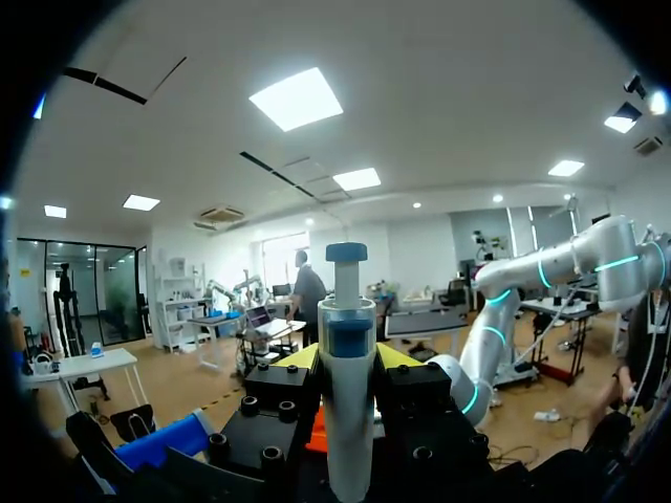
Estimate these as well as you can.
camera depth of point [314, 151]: 2.277 meters.
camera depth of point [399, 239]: 5.164 meters.
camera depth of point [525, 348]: 2.157 meters.
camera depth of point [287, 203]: 3.852 meters.
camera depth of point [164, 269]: 3.431 meters.
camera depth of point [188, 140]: 1.513 meters.
